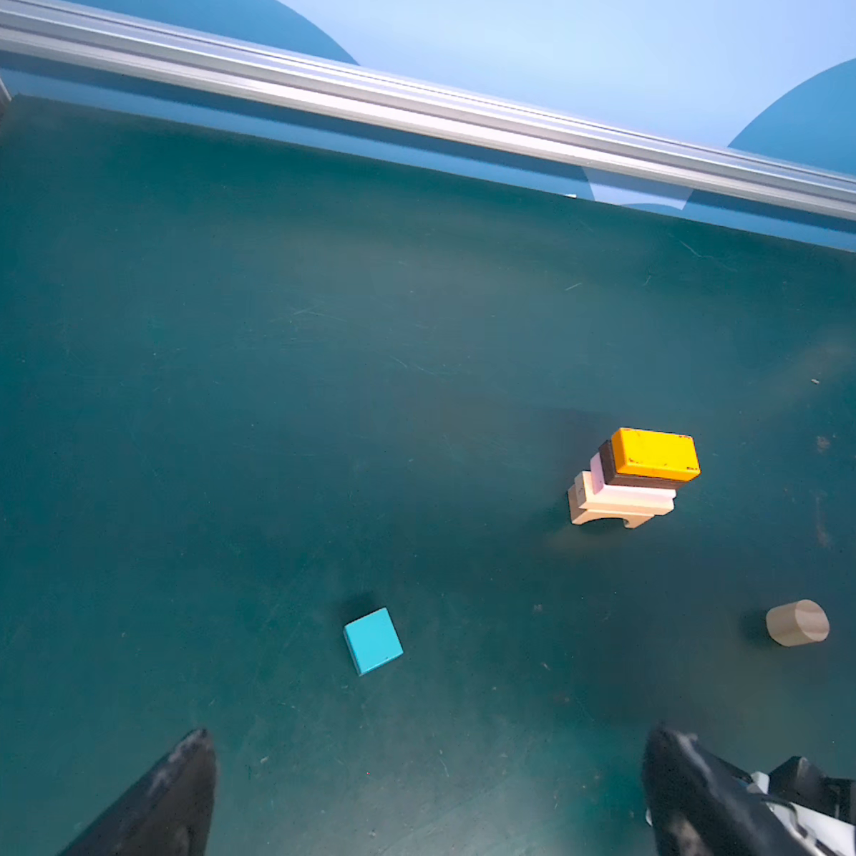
Which way should the tan short cylinder @ (797,620) slide to reach the nearer side edge of the photo, right or left?
right
To crop this photo so the dark brown brick @ (608,460) is cut out but the tan short cylinder @ (797,620) stays in, which side should be trimmed: right or left?
left
In a 1x2 grid whose cells are indexed by increasing x, which cell contains the dark brown brick @ (608,460), column 1 or column 0?
column 1
Does moving the tan arch @ (619,510) a short way to the left in the image take it farther from the teal cube @ (371,641)?
no
